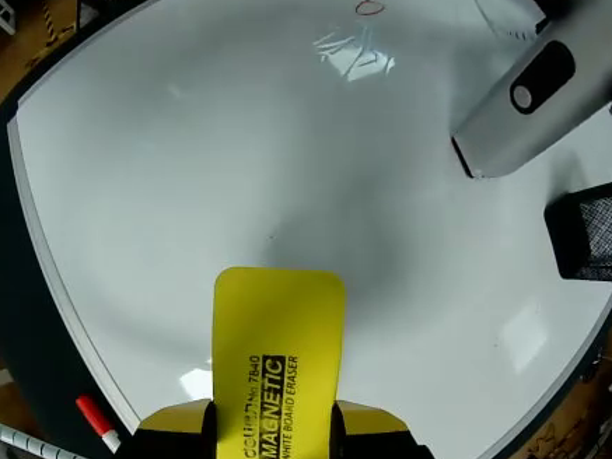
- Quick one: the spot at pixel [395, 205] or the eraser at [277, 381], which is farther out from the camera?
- The spot at pixel [395, 205] is more distant.
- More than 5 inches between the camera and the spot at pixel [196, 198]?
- yes
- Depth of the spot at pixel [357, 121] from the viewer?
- Approximately 8.2 inches.
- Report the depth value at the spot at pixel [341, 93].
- Around 8.4 inches.
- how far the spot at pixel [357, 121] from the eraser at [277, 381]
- approx 7.3 inches
